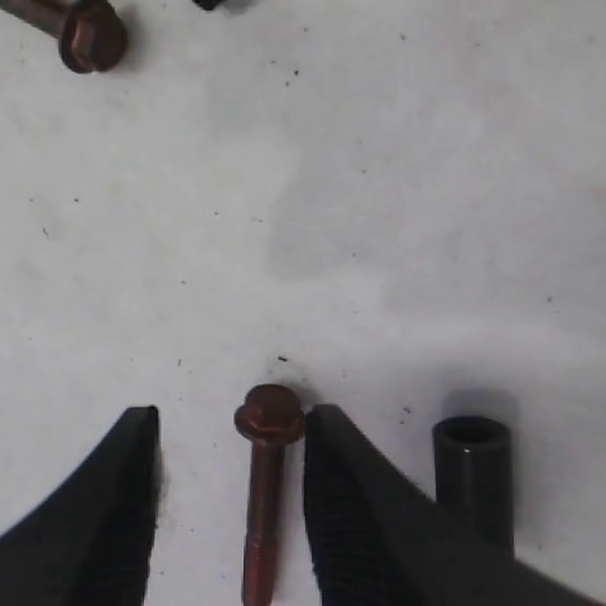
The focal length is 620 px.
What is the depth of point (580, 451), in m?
0.153
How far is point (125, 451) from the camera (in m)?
0.093
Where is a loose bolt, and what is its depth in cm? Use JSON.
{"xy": [263, 504], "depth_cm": 18.0}
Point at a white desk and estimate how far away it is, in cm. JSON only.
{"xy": [388, 190], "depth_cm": 15.8}
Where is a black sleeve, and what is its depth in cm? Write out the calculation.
Location: (475, 474)
Opposite edges: (436, 487), (512, 484)
Apparent size = √((512 − 436)² + (487 − 484)²) = 76 px
Actual size ≈ 1.8 cm
Distance from the camera = focal length × actual size ÷ apparent size = 620 × 1.8 ÷ 76 = 14.7 cm
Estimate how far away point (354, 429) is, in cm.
10.0
